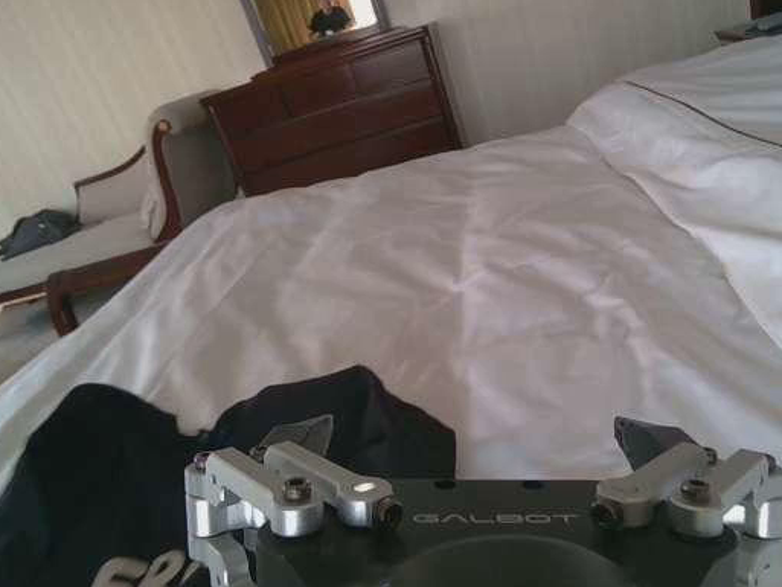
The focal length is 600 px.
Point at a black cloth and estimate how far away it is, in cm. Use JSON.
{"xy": [333, 20], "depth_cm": 308.6}
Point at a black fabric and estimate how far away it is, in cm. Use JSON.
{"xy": [41, 229], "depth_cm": 335.9}
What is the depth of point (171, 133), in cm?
269.0
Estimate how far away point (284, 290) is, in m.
0.90
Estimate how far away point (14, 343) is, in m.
3.14
